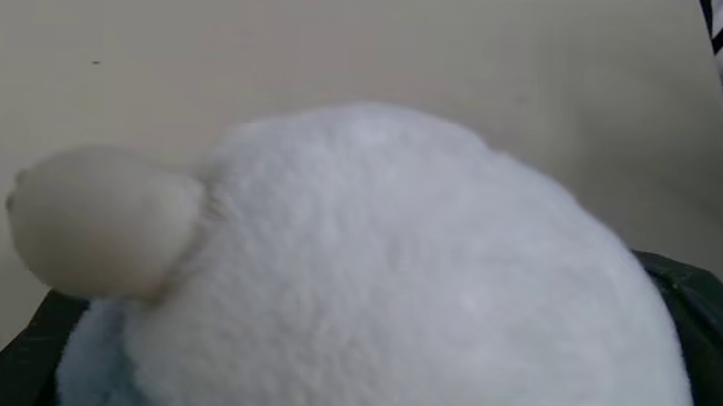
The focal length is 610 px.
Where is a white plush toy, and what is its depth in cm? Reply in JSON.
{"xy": [363, 331], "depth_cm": 5.5}
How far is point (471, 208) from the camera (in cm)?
6.5
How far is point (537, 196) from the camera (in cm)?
6.9
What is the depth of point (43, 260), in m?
0.054
